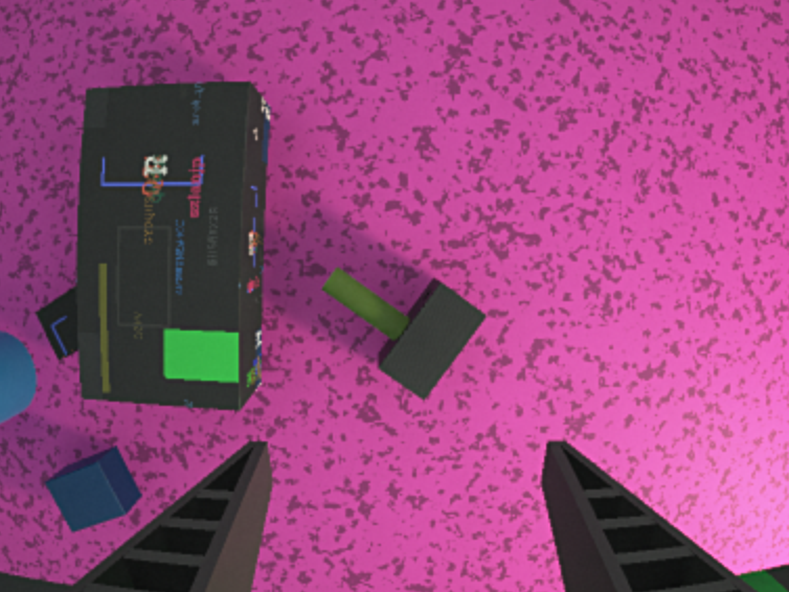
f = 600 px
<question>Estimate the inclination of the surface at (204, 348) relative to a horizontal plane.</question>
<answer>0°</answer>
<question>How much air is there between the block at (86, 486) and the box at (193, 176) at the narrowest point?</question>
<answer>5.8 centimeters</answer>
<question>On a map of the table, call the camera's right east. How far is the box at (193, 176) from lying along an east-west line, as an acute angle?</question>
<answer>87°</answer>
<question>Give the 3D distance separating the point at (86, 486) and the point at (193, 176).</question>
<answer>23.7 centimeters</answer>
